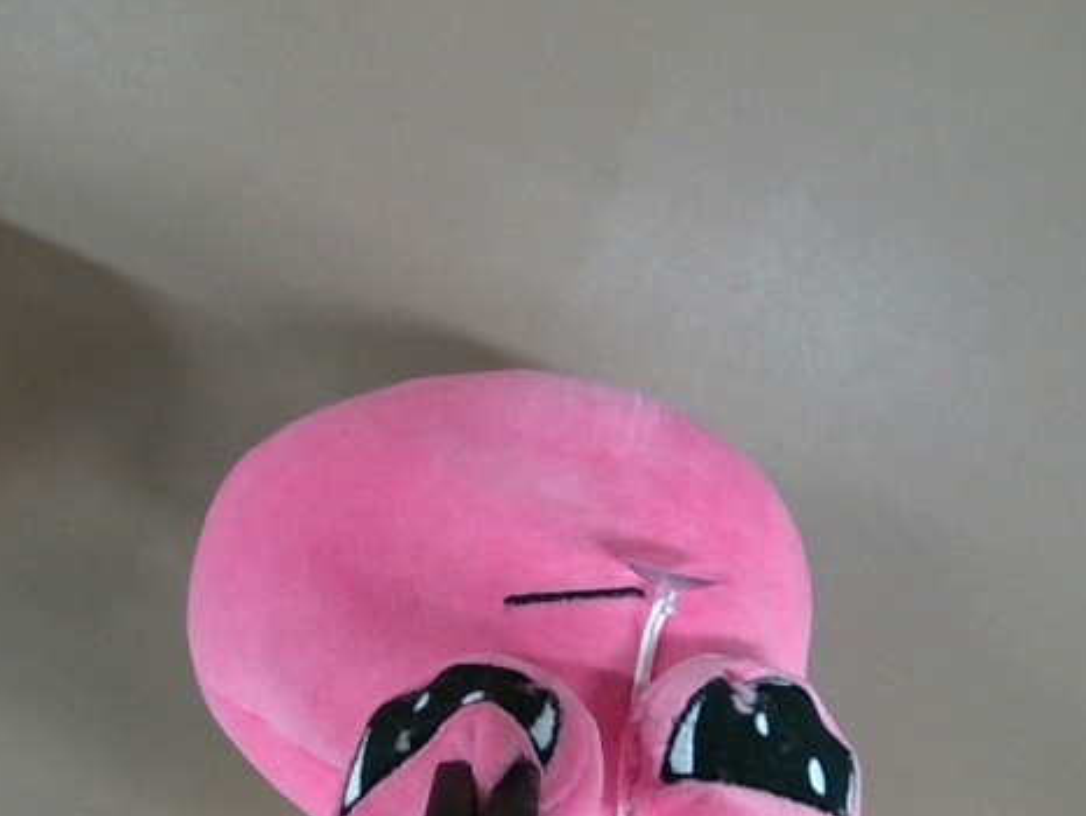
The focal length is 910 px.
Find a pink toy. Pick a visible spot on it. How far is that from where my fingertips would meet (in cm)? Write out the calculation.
Where the fingertips would meet: pixel (486, 812), depth: about 16.4 cm
Pink toy: pixel (490, 572), depth: about 20.9 cm
Forward = object depth - fingertip depth = 20.9 - 16.4 = 4.5 cm
Right of the fingertips: about -0.2 cm
Down from the fingertips: about -3.9 cm
Distance = sqrt(forward^2 + right^2 + down^2) = sqrt(4.5^2 + (-0.2)^2 + (-3.9)^2) = 6.0 cm
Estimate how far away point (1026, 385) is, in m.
0.45
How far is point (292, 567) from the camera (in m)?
0.22
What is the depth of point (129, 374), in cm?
47.0
